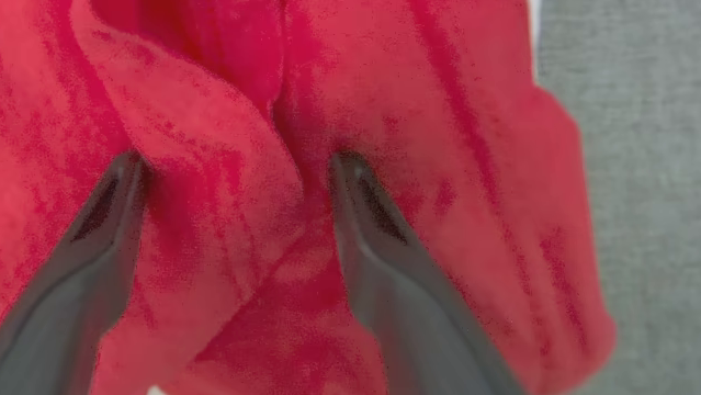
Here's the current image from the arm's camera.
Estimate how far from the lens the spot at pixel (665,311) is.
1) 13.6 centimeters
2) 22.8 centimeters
1) 13.6 centimeters
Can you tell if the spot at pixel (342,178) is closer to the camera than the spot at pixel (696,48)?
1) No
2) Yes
2) Yes
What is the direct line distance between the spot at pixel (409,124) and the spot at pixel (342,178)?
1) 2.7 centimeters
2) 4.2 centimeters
1) 2.7 centimeters
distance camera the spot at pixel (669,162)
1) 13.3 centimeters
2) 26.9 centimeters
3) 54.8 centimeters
1) 13.3 centimeters
